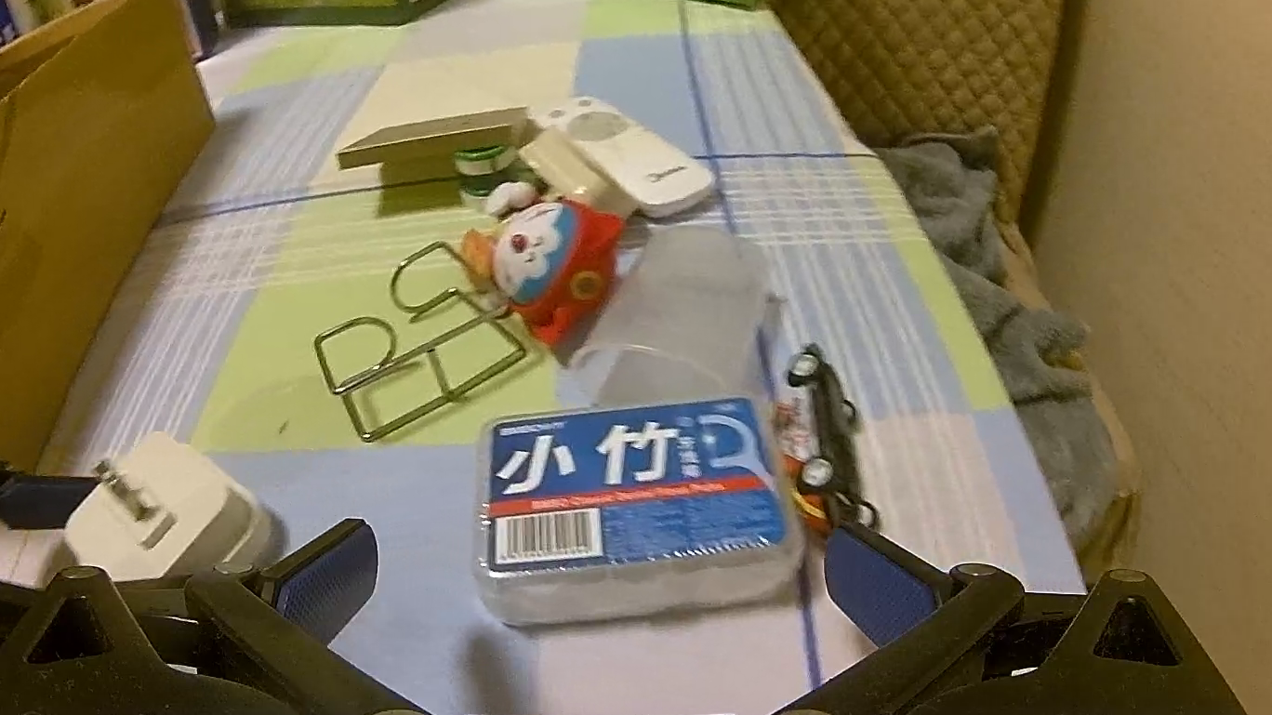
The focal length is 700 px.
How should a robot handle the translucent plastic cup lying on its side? Grip it gently so that its thin plastic walls don't get crushed.
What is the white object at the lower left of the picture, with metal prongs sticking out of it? A plug-in power adapter
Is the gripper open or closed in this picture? The gripper is open, with its jaws spread apart.
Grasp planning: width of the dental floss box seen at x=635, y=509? About 3.2 inches.
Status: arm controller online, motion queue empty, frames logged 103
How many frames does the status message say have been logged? 103 frames
